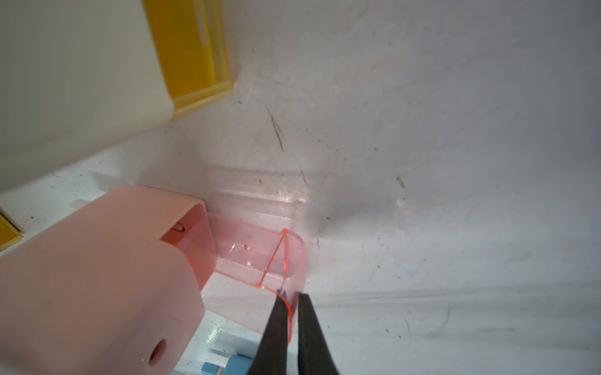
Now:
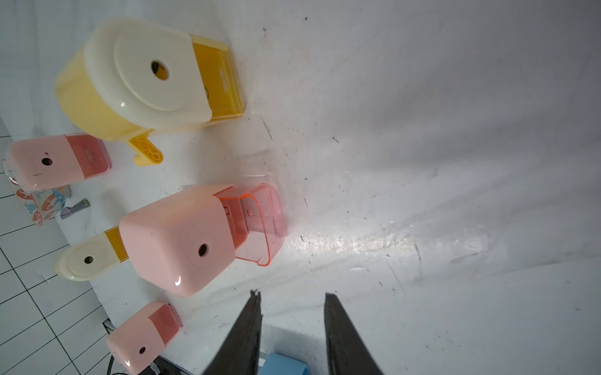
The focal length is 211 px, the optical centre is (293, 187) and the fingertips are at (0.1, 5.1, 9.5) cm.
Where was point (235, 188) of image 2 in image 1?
[203, 209]
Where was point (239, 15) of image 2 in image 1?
out of view
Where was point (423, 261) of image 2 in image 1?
[449, 323]
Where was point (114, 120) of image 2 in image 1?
out of view
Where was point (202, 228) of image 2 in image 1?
[158, 320]
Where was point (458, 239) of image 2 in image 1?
[502, 315]
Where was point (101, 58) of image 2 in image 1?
out of view
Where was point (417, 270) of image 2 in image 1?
[437, 328]
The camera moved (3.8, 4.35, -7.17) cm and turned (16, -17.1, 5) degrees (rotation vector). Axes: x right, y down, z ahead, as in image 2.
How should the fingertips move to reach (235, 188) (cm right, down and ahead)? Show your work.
In image 1: (203, 209)
Lens distortion: small
With the camera's turn undone = (203, 209) rotated by (-16, 17.1, -5) degrees = (272, 273)
Parallax in y = 273 - 188 = 85 px
Pixels from centre = 273 - 187 = 86 px
Depth = (focal length · move down - pixels from centre · move ahead) / parallax = (211 · 4.35 - 86 · (-7.17)) / 85 = (917.85 - (-616.62)) / 85 = 1534.47 / 85 = 18.1 cm
Right of the camera = (x - centre x) · depth / focal length = (235 - 293) · 18.1 / 211 = -5.0 cm
Down from the camera = (y - centre y) · depth / focal length = (188 - 187) · 18.1 / 211 = 0.1 cm
From the fingertips = (right, down, depth) - fingertips = (-5.0, 0.1, 18.1) - (0.1, 5.1, 9.5) = (-5.1, -5.0, 8.6) cm
Would the fingertips close on that exact spot? no
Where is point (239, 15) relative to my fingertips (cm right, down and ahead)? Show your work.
In image 1: out of view, so can't triangulate
Estimated depth ≈ 14.2 cm
Right of the camera ≈ -3.6 cm
Down from the camera ≈ -10.8 cm
From the fingertips = (right, down, depth) - fingertips = (-3.6, -10.8, 14.2) - (0.1, 5.1, 9.5) = (-3.7, -15.9, 4.7) cm
Would the fingertips close on that exact spot? no
